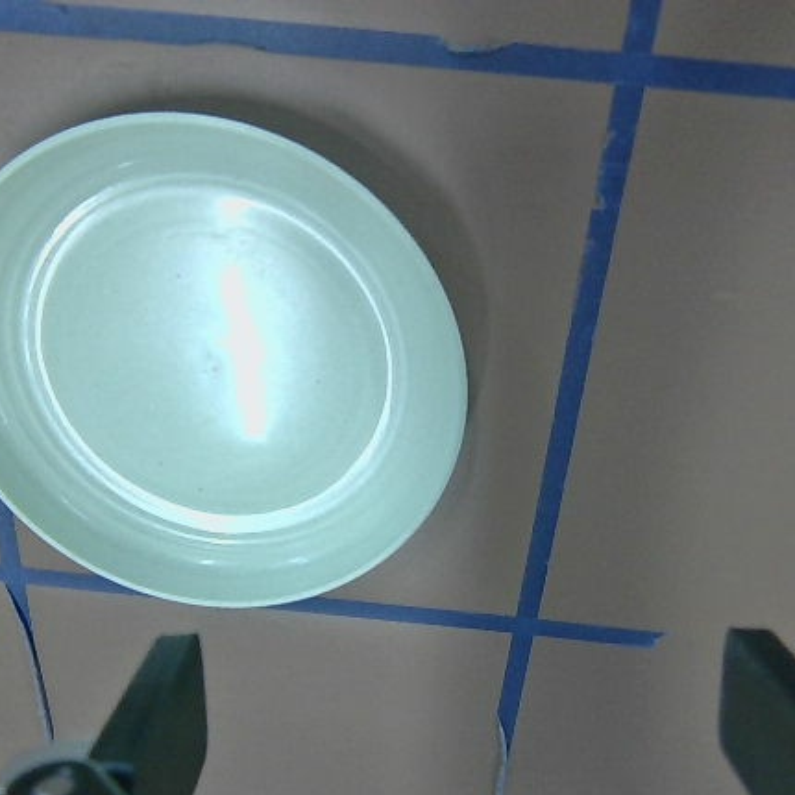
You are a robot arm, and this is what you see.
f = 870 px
Checking: how far is the plate at pixel <202, 370> from my camera right now, in cm? Leave out the unit. 33.4
How wide is the plate at pixel <202, 370>, so I know how far to open the claw, in cm? Leave out the unit. 19.2
